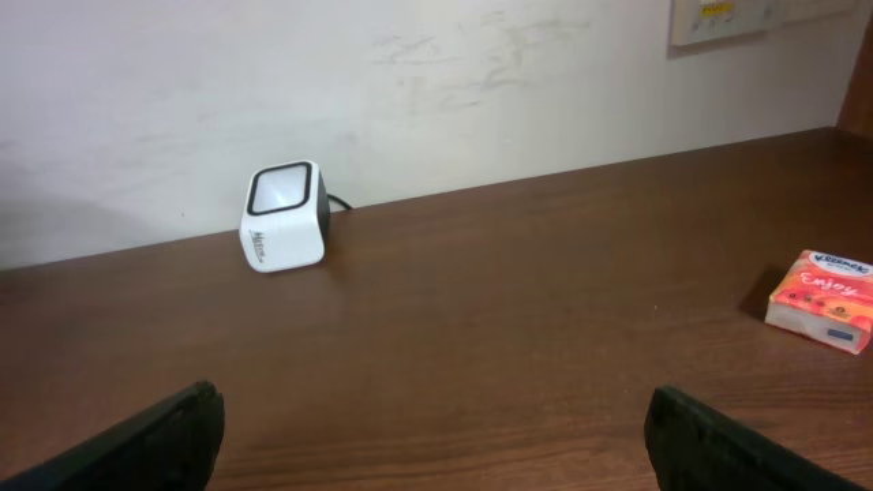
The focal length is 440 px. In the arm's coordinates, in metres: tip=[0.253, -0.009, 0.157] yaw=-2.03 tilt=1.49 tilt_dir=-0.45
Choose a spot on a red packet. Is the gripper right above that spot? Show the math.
Red packet: pixel (820, 307)
Spot straight below the gripper: below the image
Gap right in the image: about 0.235 m
Gap up in the image: about 0.168 m
Image right, in the arm's axes = (cos(yaw), sin(yaw)) = (cos(-2.03), sin(-2.03)) = (-0.443, -0.896)
Image up, in the arm's axes = (-sin(yaw), cos(yaw)) = (0.896, -0.443)
Move = gap right * image right + gap up * image up = 0.235 * (-0.443, -0.896) + 0.168 * (0.896, -0.443) = (0.046, -0.285) m
New position = tip + move = (0.253, -0.009) + (0.046, -0.285) = (0.299, -0.294) m
Length of the move = sqrt(0.046^2 + (-0.285)^2) = 0.289 m
Lined up (within 0.02 m)? 0.289 >= 0.02, so no
